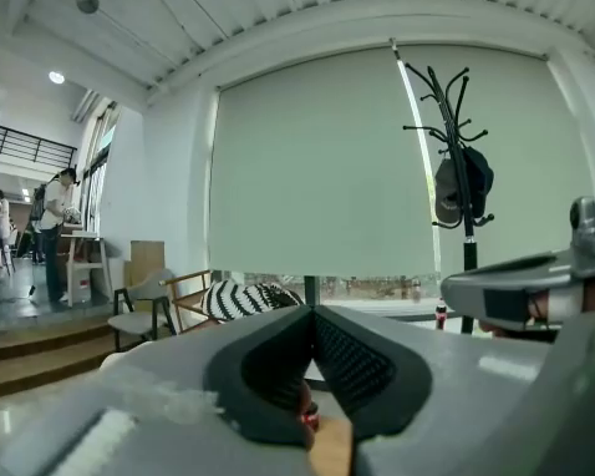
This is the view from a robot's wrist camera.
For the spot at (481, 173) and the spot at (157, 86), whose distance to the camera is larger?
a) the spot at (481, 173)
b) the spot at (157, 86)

b) the spot at (157, 86)

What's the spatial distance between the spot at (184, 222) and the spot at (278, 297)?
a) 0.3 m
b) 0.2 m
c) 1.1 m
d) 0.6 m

c) 1.1 m

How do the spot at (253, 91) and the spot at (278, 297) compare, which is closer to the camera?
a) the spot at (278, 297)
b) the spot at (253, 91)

a) the spot at (278, 297)

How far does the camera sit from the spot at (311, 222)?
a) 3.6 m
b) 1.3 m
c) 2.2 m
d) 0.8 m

b) 1.3 m

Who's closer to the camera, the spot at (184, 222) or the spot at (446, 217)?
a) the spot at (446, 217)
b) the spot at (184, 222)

a) the spot at (446, 217)

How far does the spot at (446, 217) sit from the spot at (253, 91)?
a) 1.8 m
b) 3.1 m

a) 1.8 m

